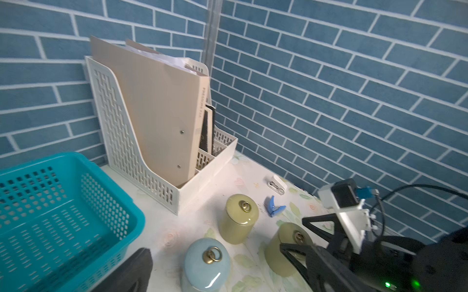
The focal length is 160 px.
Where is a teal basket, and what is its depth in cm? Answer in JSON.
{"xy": [72, 221], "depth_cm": 35.2}
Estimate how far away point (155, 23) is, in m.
0.451
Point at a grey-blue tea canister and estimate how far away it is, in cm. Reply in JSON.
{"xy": [207, 262], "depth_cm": 26.9}
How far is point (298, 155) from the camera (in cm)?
65.1
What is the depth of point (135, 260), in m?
0.083
